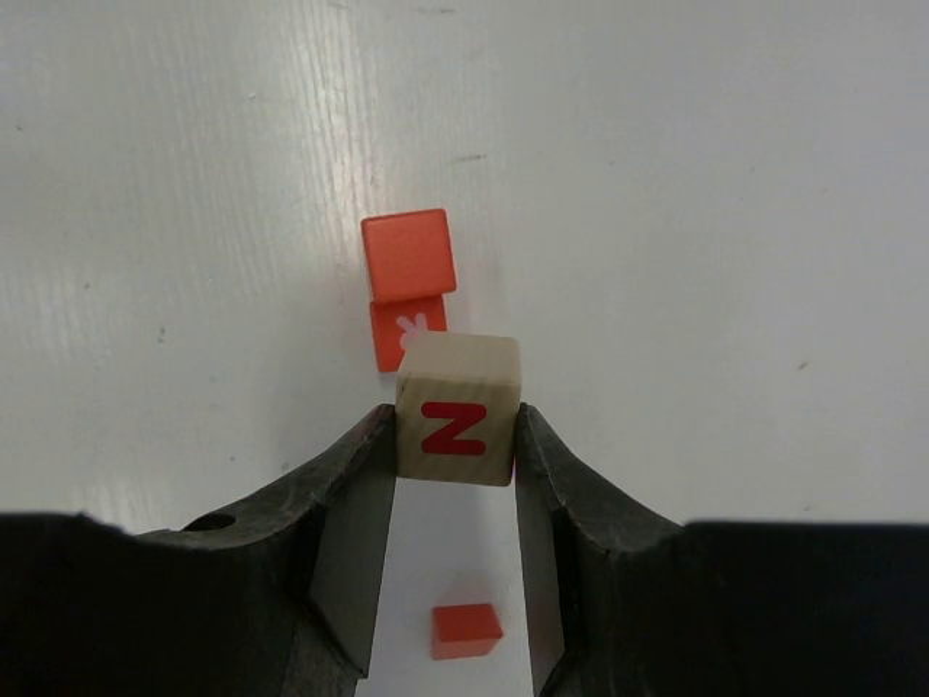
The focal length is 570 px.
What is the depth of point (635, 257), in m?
0.278
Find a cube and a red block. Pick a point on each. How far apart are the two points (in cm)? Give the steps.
Cube: pixel (408, 246), depth ≈ 19.8 cm
Red block: pixel (466, 630), depth ≈ 26.9 cm
Offset in the image plane ≈ 17.1 cm
Depth offset = 26.9 − 19.8 = 7.1 cm
Distance = √(offset in the image plane² + depth offset²) = √(17.1² + 7.1²) = 18.5 cm
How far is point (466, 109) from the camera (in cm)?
25.4
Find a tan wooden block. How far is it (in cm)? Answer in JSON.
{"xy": [459, 381], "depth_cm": 13.4}
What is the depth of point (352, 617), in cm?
9.5
